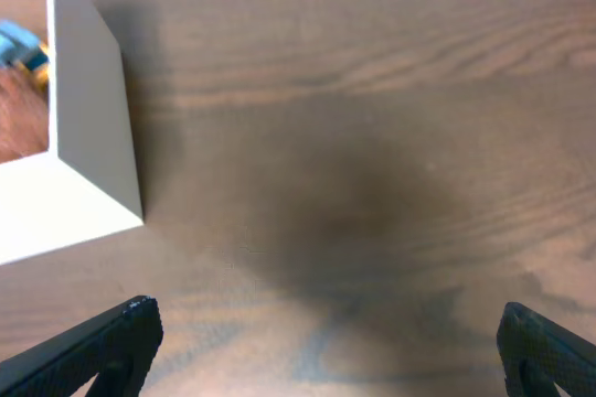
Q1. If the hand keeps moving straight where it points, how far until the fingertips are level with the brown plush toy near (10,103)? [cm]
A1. Looks like 13.0 centimeters.

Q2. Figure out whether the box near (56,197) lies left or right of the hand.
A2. Looks like left.

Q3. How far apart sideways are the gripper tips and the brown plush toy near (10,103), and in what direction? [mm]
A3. 177 millimeters to the left, roughly.

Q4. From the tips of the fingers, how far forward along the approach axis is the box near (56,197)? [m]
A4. 0.114 meters along the approach axis.

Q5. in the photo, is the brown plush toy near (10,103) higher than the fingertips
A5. Yes.

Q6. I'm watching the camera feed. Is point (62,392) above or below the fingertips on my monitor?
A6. Point (62,392) appears below the fingertips in the picture.

